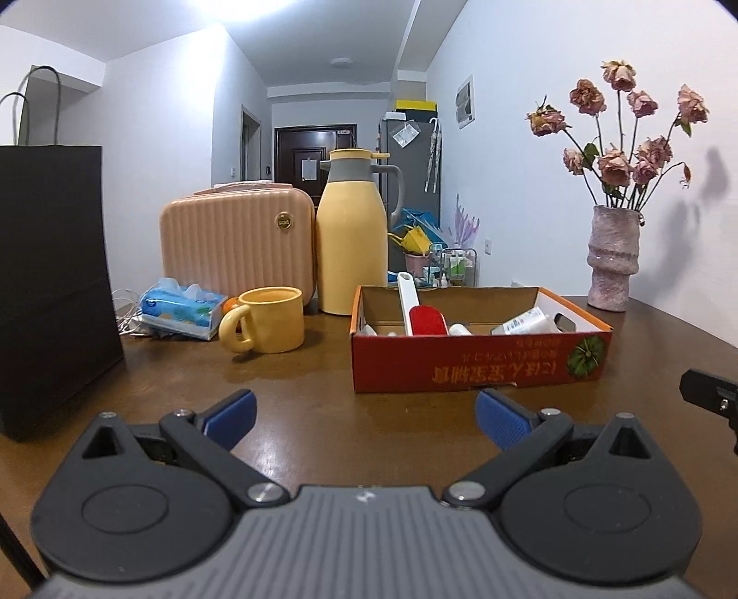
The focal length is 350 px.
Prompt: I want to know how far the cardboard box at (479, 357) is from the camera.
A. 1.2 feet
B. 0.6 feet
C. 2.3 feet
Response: A.

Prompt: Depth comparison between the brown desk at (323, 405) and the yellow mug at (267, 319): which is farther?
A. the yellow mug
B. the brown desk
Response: A.

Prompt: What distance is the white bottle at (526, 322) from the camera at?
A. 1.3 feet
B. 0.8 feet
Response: A.

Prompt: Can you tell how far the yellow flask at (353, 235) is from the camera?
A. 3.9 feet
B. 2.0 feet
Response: B.

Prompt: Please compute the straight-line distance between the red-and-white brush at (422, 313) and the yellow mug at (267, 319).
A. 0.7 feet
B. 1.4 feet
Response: A.

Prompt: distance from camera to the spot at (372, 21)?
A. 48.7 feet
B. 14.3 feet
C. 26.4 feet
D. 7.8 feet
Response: D.

